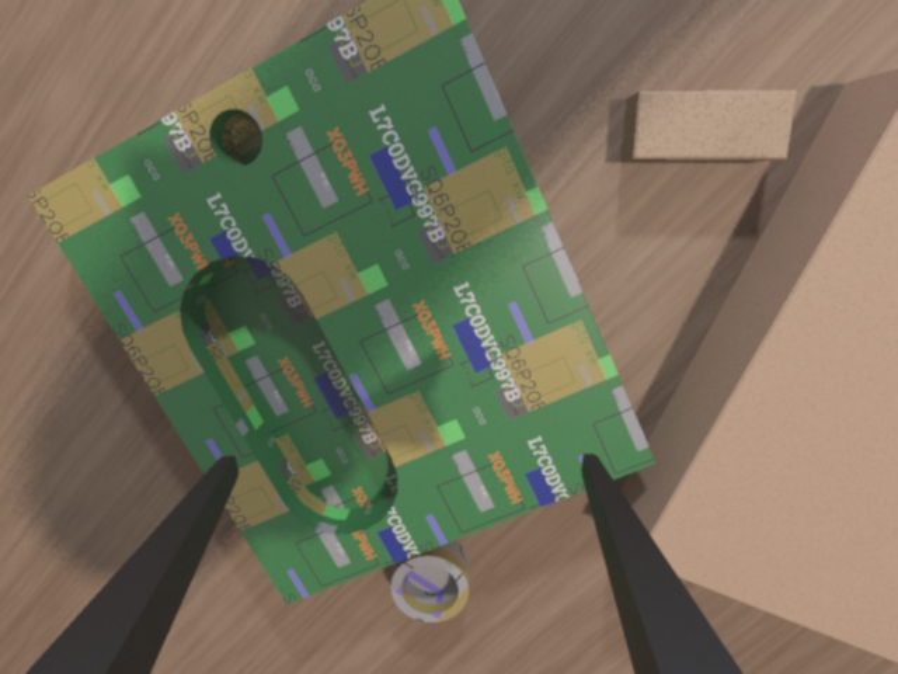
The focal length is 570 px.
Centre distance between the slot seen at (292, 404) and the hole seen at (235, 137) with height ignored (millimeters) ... 101 millimeters
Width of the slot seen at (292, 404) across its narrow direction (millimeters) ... 51 millimeters
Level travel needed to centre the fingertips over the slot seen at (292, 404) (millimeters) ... 67 millimeters
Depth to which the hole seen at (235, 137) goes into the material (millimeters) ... 18 millimeters
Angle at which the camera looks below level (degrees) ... 74 degrees
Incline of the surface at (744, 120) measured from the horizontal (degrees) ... 0 degrees
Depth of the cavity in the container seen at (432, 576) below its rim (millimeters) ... 14 millimeters
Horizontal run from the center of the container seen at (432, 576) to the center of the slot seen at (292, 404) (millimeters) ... 108 millimeters
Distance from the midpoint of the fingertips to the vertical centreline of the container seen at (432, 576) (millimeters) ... 123 millimeters
